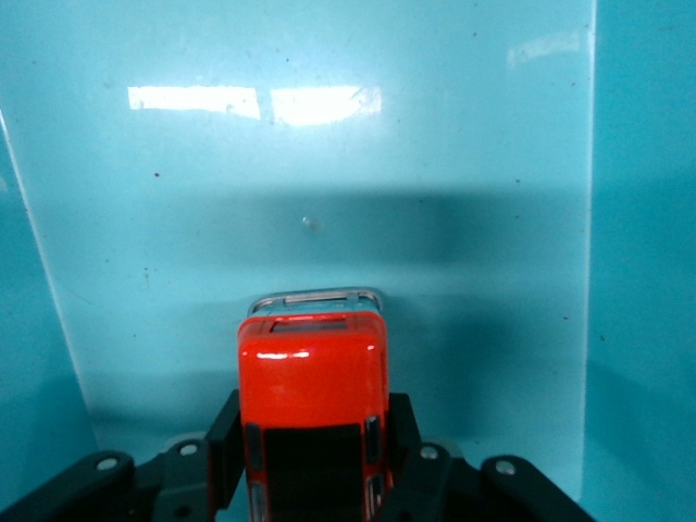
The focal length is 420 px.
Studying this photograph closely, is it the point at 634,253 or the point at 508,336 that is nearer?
the point at 634,253

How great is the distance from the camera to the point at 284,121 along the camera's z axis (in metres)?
0.158

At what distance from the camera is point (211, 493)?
96 mm

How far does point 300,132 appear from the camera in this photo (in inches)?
6.25

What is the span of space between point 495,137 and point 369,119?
0.162 ft

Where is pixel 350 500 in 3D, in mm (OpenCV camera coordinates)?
(0, 72, 126)

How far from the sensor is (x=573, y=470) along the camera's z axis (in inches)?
7.75

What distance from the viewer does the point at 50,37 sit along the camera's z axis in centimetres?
14.9

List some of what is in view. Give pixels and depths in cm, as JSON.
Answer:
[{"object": "bus", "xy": [312, 406], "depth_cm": 12.3}, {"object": "box", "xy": [325, 173], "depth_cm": 16.3}]

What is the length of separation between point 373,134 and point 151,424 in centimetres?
15.6

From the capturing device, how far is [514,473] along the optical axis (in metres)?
0.103

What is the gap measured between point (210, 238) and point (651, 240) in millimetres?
161

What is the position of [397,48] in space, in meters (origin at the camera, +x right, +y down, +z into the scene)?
(0.017, -0.079, 0.153)

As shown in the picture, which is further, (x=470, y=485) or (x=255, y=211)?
(x=255, y=211)

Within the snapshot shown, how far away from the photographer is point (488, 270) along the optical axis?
0.173 meters

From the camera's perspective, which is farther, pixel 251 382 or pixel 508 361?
pixel 508 361

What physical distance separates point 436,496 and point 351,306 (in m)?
0.070

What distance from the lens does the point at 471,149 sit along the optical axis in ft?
0.533
